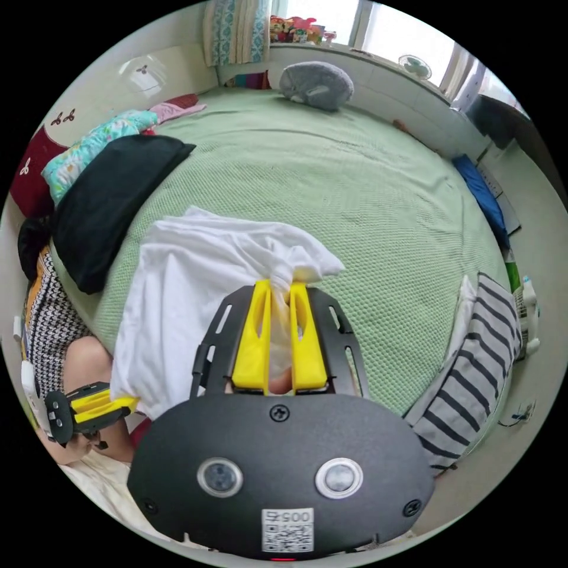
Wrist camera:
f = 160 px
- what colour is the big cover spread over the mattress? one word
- green
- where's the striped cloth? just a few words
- on the right edge of the bed
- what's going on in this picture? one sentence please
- a gripper with yellow fingers is holding a piece of white fabric over a bed, with other folded clothes around the edges and windows at the back.
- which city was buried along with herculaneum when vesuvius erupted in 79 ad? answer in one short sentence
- it was the roman city of pompeii.
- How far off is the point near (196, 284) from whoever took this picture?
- The point near (196, 284) lies at roughly 0.181 m from the camera.
